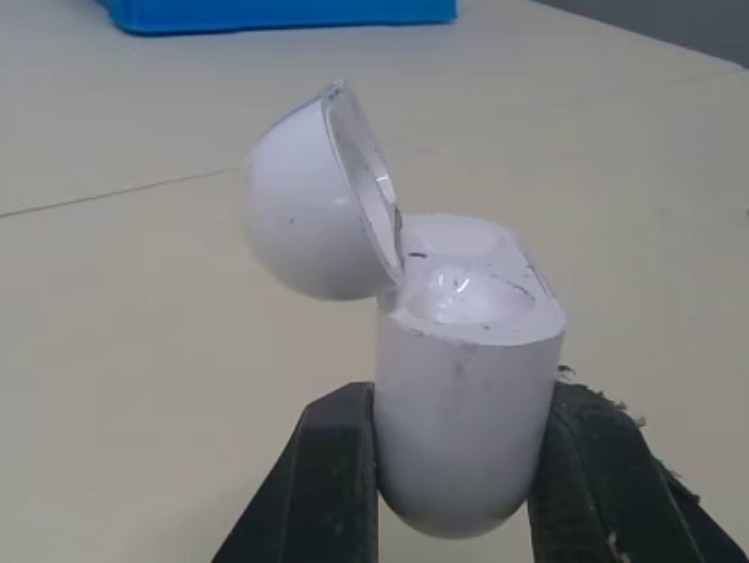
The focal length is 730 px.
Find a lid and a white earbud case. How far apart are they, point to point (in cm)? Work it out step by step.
Lid: pixel (312, 198), depth ≈ 7.1 cm
White earbud case: pixel (469, 384), depth ≈ 7.3 cm
Difference across the image ≈ 2.4 cm
Depth difference = 7.3 - 7.1 = 0.2 cm
Total distance = √(difference across the image² + depth difference²) = √(2.4² + 0.2²) = 2.4 cm
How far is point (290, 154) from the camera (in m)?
0.072
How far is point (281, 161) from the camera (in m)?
0.073
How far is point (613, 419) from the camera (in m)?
0.079
